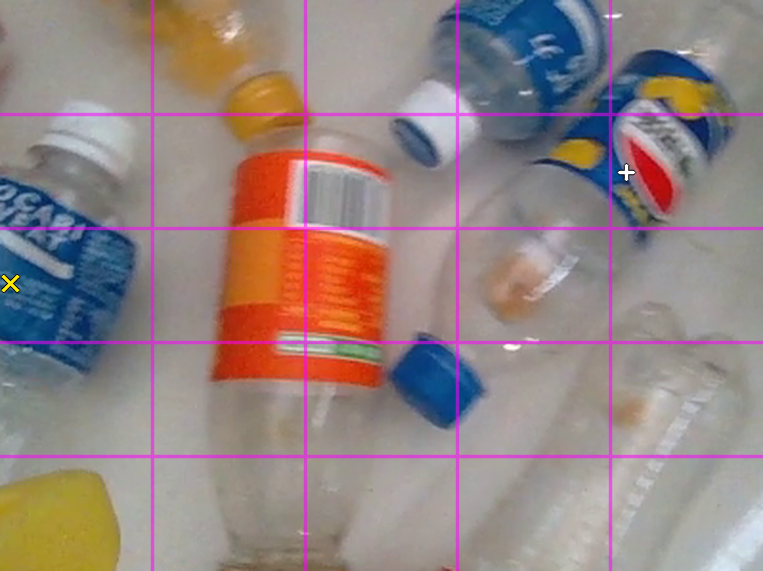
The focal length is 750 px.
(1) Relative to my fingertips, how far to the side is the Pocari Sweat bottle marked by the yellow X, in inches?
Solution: Roughly 5.4 inches to the left for the Pocari Sweat bottle marked by the yellow X.
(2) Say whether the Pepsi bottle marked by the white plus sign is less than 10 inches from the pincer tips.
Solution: Yes
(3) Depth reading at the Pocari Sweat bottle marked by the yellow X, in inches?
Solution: 8.6 inches from the camera.
